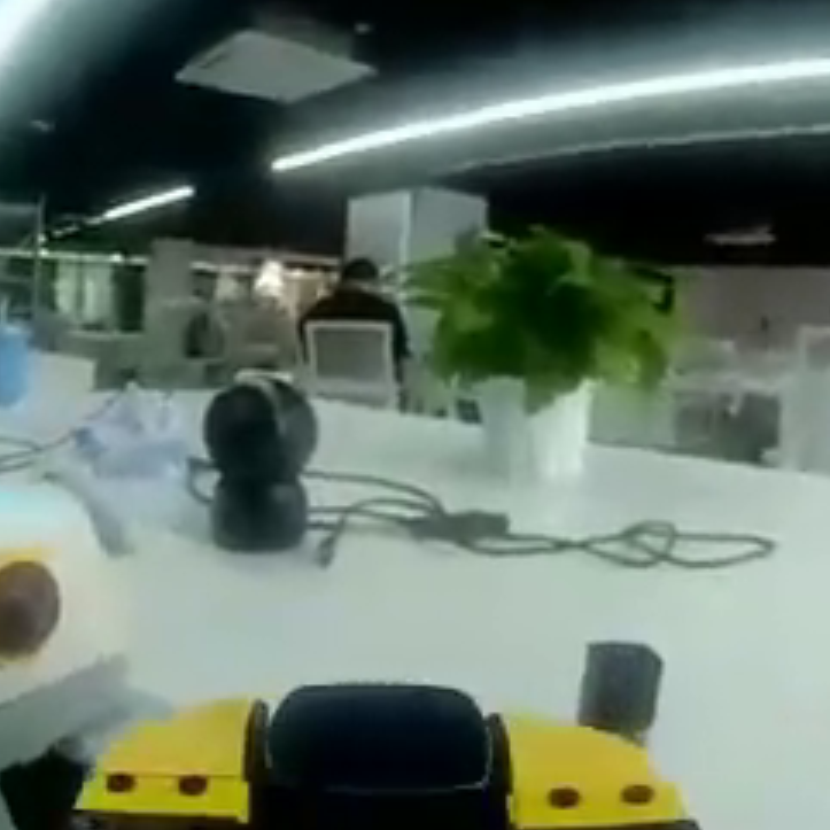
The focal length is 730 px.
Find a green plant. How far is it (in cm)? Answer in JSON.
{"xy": [535, 308], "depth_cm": 86.7}
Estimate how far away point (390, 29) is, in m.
3.90
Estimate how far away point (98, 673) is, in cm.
15.4
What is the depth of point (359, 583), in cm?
52.4
